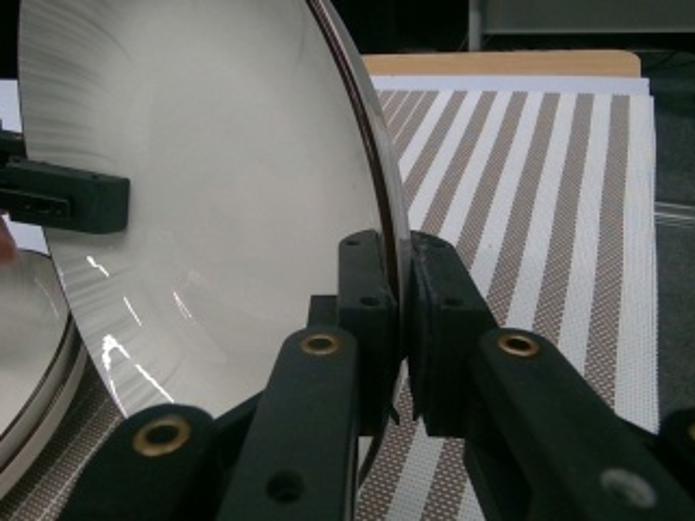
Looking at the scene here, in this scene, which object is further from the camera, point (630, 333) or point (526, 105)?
point (526, 105)

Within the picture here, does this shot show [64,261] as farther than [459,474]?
Yes

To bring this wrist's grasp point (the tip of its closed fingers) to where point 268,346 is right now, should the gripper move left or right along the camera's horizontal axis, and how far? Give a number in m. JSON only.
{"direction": "left", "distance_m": 0.038}

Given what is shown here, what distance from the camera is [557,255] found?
0.756 feet

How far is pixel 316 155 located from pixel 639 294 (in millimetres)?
165

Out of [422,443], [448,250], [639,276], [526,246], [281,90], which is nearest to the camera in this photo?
[448,250]

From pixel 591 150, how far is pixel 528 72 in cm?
15.7

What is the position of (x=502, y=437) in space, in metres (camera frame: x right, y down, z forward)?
(0.021, 0.024, 0.064)

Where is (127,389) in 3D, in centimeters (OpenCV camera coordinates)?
(-8.7, 5.1, 18.7)

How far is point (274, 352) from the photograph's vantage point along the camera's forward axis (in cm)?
16.6

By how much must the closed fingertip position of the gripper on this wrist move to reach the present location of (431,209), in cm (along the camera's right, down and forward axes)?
(3.8, -3.6, 15.9)

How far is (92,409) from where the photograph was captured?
0.219 m

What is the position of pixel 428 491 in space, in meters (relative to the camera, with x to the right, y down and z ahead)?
(0.029, 0.081, 0.165)

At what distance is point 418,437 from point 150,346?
0.366ft

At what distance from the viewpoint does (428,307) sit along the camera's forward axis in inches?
3.12

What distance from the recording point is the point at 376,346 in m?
0.078

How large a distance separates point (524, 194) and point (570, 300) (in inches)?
3.09

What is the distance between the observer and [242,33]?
12.5cm

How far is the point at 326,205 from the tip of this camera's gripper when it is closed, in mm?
34

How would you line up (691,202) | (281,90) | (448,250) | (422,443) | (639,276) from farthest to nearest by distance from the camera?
1. (691,202)
2. (639,276)
3. (422,443)
4. (281,90)
5. (448,250)

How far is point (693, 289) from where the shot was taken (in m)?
0.979

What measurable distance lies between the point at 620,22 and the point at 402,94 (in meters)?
1.357

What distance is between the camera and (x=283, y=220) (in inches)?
6.05

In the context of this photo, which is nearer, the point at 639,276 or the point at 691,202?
the point at 639,276

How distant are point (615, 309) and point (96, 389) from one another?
242 mm

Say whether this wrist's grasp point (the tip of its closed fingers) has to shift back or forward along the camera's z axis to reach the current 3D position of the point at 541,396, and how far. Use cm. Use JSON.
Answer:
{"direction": "back", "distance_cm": 5.4}

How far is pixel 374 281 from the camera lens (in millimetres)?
86
